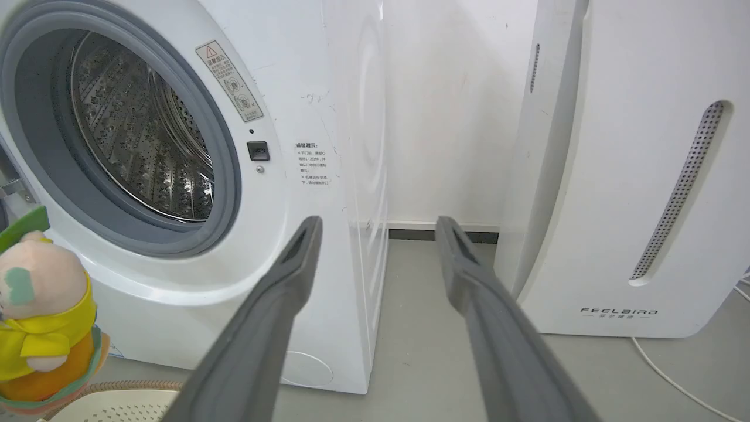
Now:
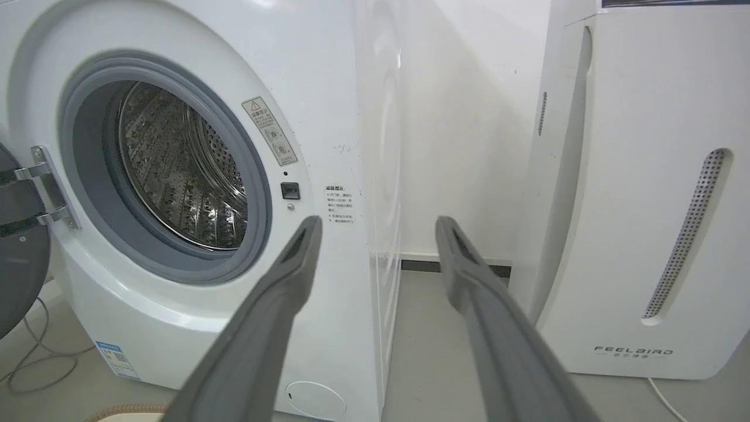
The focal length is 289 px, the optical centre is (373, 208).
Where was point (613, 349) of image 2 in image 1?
[599, 310]
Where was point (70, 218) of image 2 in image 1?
[26, 192]
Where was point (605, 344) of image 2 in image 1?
[591, 306]
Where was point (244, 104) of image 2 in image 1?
[198, 50]
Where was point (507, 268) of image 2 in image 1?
[495, 235]
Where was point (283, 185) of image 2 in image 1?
[250, 145]
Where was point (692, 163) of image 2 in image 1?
[690, 116]
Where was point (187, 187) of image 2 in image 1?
[159, 158]
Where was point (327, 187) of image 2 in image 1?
[297, 145]
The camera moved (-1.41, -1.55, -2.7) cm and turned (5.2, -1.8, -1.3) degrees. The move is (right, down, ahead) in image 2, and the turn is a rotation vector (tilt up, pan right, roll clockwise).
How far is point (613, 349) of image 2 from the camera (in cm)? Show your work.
Same point in image 1: (599, 310)
Lens distortion: too large to triangulate
Depth by eye ~ 55.2 cm
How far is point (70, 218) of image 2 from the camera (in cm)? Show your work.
Same point in image 1: (26, 192)
Lens distortion: too large to triangulate
Depth by eye ~ 45.8 cm
